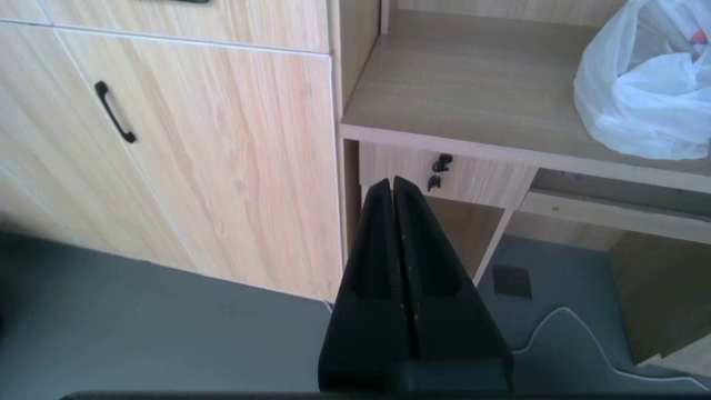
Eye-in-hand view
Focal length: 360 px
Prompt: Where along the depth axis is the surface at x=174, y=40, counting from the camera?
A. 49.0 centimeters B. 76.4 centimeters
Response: A.

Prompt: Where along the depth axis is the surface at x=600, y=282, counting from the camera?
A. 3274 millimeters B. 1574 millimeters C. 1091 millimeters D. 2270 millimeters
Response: C.

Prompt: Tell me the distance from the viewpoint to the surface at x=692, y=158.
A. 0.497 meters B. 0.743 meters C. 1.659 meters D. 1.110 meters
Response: A.

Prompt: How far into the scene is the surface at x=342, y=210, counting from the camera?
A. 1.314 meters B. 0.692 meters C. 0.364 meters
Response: B.

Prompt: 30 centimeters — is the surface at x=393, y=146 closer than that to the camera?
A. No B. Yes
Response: A.

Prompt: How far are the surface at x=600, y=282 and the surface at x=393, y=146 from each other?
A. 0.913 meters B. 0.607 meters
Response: A.

